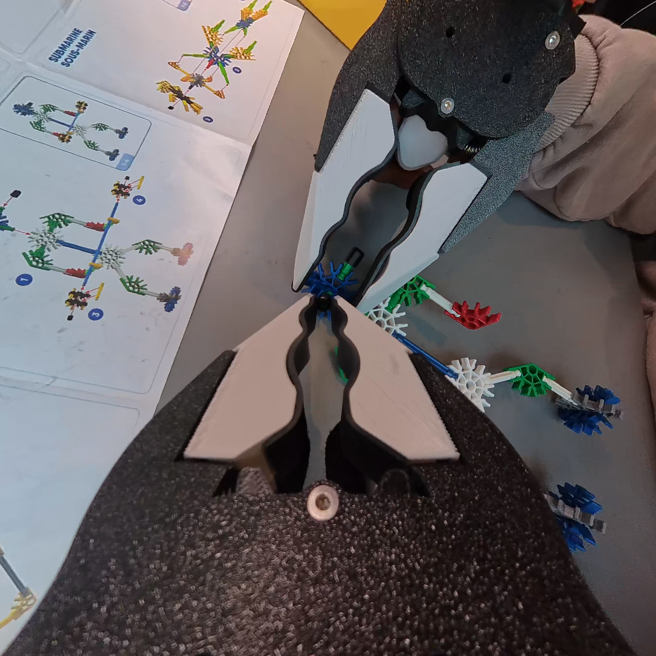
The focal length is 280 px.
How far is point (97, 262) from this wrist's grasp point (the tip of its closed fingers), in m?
0.134

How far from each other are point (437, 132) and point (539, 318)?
0.618 ft

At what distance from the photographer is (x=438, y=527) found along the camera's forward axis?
0.049 meters

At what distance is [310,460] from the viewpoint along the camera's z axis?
16.0cm

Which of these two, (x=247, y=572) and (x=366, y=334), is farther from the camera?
(x=366, y=334)

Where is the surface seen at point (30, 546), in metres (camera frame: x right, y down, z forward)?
(-0.129, 0.094, 0.119)

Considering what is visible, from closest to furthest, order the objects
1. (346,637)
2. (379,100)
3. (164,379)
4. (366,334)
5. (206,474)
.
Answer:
(346,637) → (206,474) → (366,334) → (379,100) → (164,379)

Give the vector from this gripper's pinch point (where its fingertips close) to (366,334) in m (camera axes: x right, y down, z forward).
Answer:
(0.015, 0.017, -0.047)

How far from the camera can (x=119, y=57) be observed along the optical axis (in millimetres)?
197

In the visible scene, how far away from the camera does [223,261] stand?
0.178 metres

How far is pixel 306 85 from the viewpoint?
0.794 feet

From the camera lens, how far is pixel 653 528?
213 mm

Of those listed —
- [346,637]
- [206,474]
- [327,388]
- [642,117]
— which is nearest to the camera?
[346,637]

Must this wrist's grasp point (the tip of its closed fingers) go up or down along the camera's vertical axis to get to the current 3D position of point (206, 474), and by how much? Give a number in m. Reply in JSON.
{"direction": "down", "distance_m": 0.046}

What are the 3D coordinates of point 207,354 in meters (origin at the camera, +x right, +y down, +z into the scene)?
(-0.070, 0.016, 0.161)

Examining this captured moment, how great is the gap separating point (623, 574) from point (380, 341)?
10.68 inches

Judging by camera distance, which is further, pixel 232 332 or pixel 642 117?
pixel 642 117

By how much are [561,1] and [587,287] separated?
249 mm

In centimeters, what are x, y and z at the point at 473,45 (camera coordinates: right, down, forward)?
(6.0, -11.7, 11.4)

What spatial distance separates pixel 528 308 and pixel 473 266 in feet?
0.206

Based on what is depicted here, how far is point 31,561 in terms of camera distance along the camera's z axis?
118mm

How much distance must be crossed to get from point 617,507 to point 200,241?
360 mm

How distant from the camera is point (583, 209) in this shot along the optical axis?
0.909ft

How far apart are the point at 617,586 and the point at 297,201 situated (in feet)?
1.162

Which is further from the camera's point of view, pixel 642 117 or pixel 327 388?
pixel 642 117

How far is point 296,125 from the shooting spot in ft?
0.745

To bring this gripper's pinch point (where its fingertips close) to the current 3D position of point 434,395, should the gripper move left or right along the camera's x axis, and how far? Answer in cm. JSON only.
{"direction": "right", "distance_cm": 3.1}
